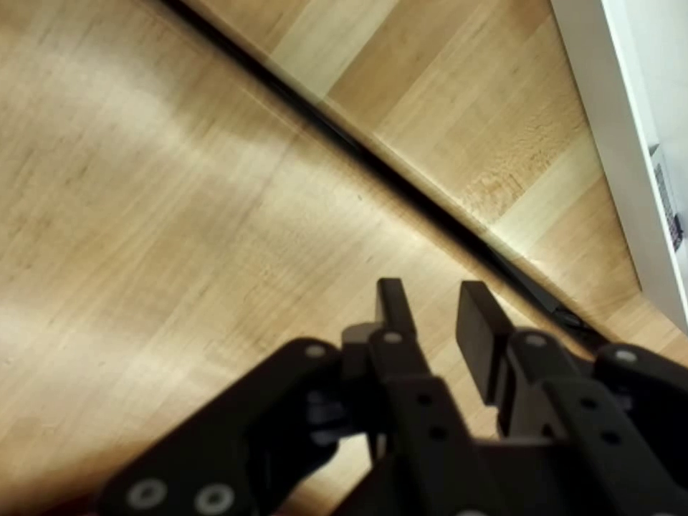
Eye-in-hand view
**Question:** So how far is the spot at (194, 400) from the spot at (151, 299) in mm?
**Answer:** About 65 mm

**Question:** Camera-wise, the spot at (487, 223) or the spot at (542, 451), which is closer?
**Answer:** The spot at (542, 451)

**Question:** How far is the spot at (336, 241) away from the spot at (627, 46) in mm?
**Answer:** About 150 mm

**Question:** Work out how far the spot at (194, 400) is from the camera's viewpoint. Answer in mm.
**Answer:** About 275 mm

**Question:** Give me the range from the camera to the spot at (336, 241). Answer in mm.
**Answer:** About 246 mm

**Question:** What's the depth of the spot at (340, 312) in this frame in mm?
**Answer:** About 266 mm

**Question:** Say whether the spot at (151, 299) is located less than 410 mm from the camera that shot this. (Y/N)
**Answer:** Y

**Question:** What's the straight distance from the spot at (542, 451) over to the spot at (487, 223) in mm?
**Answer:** About 174 mm

